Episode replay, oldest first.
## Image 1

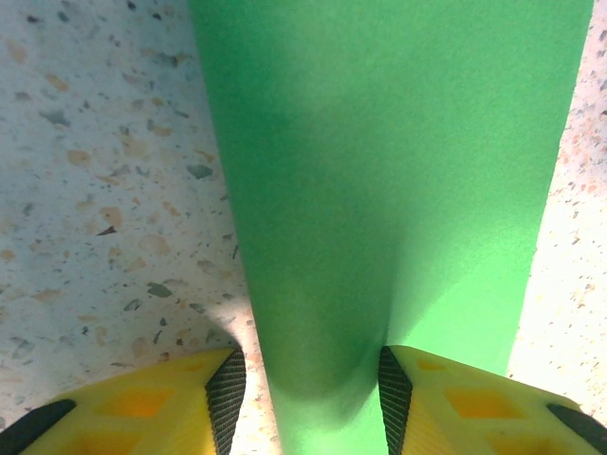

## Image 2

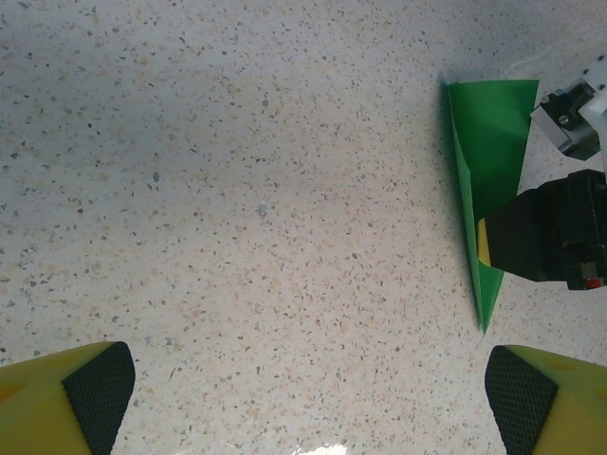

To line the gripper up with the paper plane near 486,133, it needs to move 140 mm to the right.
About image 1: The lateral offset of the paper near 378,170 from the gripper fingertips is 15 mm to the right.
